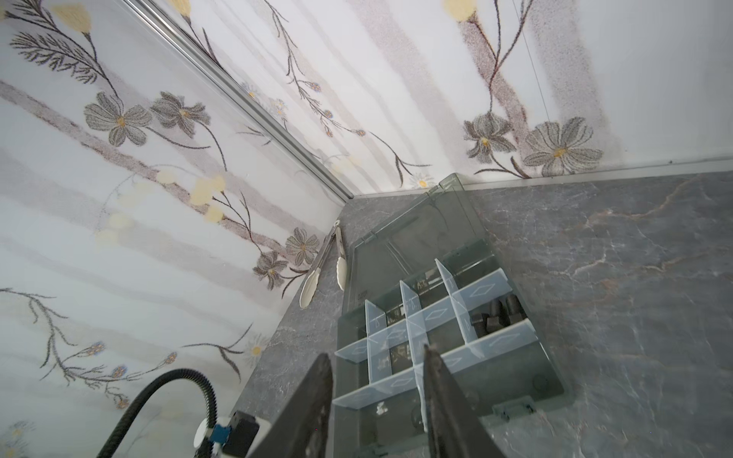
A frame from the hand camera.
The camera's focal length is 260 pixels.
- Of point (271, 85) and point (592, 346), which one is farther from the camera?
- Point (271, 85)
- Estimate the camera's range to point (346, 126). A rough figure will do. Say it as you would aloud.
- Sixty centimetres
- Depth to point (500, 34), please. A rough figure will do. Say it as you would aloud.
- Thirty-two centimetres
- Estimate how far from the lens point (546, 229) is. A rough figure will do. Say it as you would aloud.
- Thirty-seven centimetres
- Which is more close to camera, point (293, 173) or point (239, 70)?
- Point (239, 70)
